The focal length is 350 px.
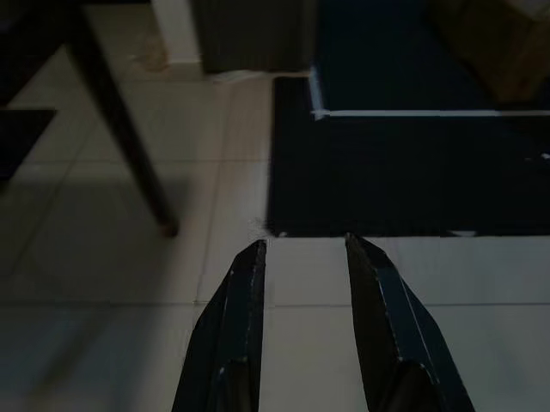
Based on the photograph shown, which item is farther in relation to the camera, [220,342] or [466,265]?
[466,265]

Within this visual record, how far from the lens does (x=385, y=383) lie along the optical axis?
73 mm

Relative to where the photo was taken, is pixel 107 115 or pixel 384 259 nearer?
pixel 384 259

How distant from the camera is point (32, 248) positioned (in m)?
0.94

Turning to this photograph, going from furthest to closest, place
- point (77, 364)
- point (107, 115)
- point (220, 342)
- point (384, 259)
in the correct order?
1. point (77, 364)
2. point (107, 115)
3. point (384, 259)
4. point (220, 342)

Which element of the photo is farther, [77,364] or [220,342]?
[77,364]

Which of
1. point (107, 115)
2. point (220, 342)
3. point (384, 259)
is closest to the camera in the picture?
point (220, 342)

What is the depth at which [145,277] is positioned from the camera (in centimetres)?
87.6

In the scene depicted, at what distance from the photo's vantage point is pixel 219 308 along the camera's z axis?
0.08 m

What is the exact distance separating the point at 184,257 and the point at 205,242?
66mm

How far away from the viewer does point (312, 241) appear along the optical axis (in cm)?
92.9

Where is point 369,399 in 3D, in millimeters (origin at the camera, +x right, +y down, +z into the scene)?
(20, 45, 81)

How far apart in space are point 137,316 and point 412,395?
87.5 centimetres

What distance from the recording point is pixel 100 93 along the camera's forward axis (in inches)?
24.04

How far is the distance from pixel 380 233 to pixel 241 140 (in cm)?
54.4

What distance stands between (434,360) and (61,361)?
969 millimetres

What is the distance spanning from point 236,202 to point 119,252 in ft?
1.10

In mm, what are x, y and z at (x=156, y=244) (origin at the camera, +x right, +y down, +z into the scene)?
(-328, 103, 928)

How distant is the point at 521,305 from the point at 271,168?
29.00 inches

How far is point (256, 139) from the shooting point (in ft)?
3.88

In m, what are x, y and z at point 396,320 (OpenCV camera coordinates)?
(0.024, 0.024, 0.073)

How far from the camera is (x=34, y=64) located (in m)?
0.41

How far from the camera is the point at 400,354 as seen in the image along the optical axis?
6.8cm
